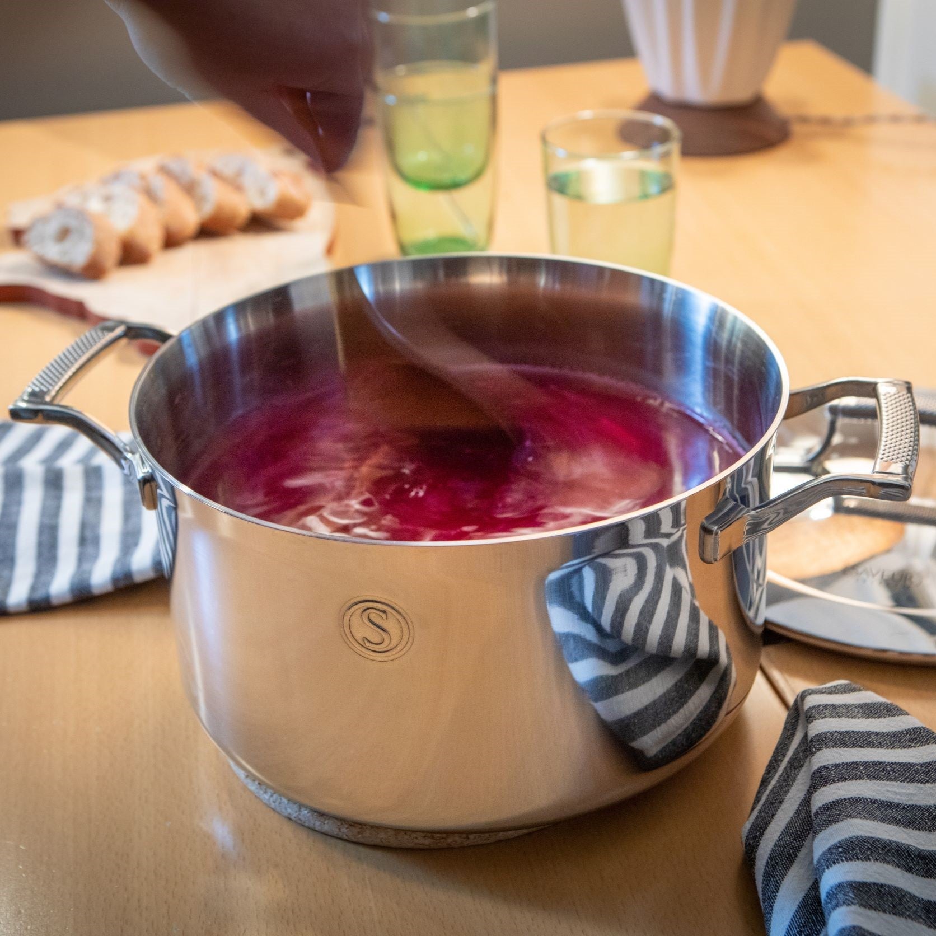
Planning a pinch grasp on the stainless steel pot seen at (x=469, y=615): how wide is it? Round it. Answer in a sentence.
The span of the stainless steel pot seen at (x=469, y=615) from edge to edge is 10 inches.

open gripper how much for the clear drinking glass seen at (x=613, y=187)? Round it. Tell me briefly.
The clear drinking glass seen at (x=613, y=187) measures 3 inches across.

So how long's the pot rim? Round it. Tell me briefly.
Lengthwise, the pot rim comes in at around 8 inches.

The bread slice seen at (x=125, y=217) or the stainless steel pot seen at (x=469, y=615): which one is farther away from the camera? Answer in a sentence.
Between the bread slice seen at (x=125, y=217) and the stainless steel pot seen at (x=469, y=615), the more distant from the lens is the bread slice.

